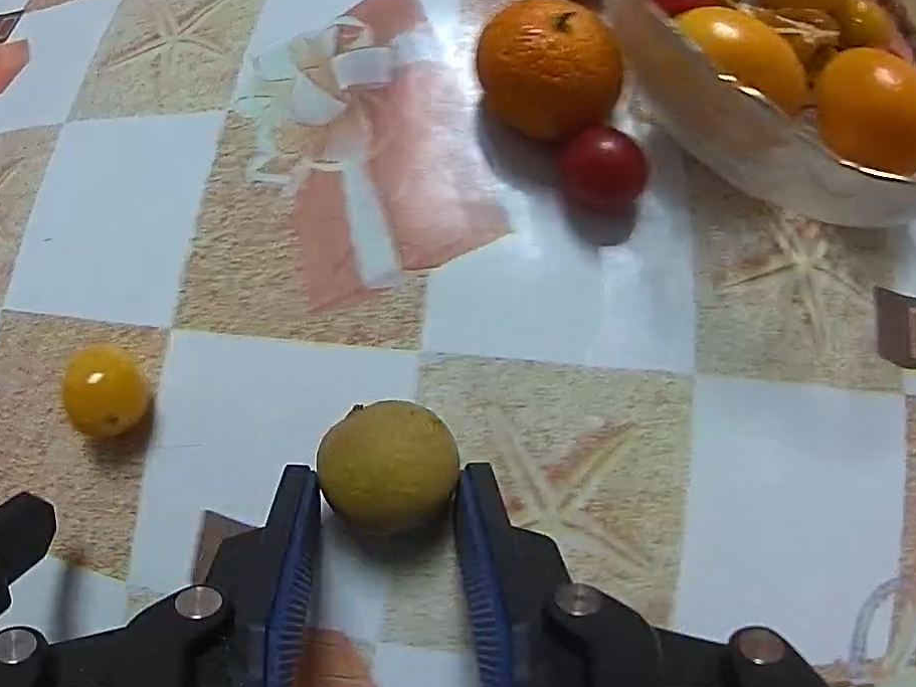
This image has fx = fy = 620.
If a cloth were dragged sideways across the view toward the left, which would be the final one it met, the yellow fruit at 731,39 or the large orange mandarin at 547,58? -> The large orange mandarin.
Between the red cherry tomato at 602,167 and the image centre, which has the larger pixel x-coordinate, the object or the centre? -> The object.
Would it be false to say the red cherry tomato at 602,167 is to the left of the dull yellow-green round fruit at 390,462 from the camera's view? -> Yes.
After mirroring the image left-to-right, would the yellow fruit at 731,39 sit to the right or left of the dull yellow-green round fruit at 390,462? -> Left.
